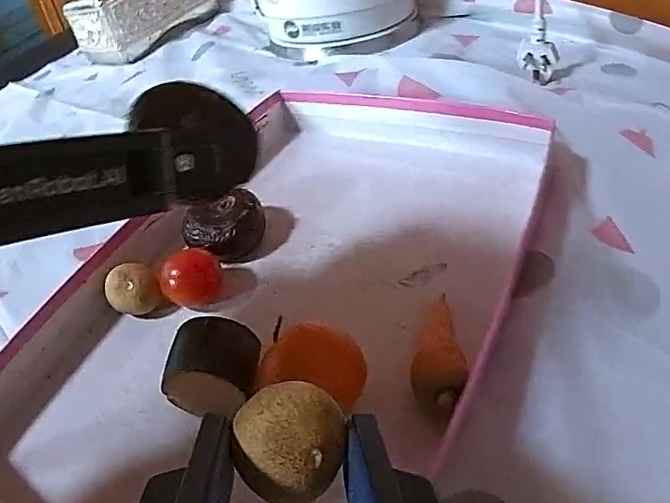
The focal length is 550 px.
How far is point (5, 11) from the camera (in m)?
3.42
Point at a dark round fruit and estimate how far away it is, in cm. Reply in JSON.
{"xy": [224, 222], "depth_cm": 26.8}
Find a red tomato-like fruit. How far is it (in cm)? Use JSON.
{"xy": [191, 277], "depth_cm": 24.8}
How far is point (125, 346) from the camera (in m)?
0.25
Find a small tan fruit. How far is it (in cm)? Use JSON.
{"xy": [131, 289], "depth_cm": 25.1}
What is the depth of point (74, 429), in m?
0.22
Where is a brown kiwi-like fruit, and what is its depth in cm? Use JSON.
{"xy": [289, 445], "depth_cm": 10.9}
